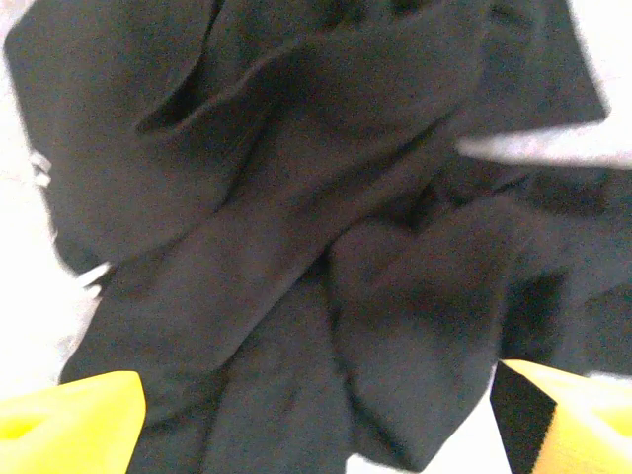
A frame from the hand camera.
**From the camera, how far is the point at (606,389)?**
7 centimeters

**From this vantage point, how far off is the point at (155,158)?**
20 centimeters

**How far into the scene is the point at (59,102), counting from the camera?**
20 centimeters

**The point at (25,174) and the point at (620,161): how much farther off is the second one?**
4 centimeters

**How far back from the lens is the point at (145,218)?**
21 centimeters

**Between the point at (591,132) and the point at (606,389), what's the distance?**
22 centimeters

